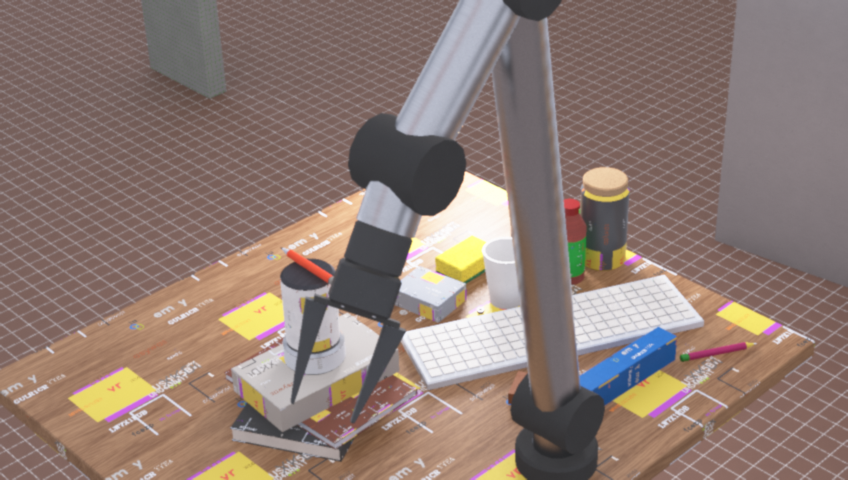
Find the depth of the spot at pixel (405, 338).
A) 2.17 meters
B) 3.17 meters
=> A
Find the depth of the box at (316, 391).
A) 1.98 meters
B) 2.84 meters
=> A
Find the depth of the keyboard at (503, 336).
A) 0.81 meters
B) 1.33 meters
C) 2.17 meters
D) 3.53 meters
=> C
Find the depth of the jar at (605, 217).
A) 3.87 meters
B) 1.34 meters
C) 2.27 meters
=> C
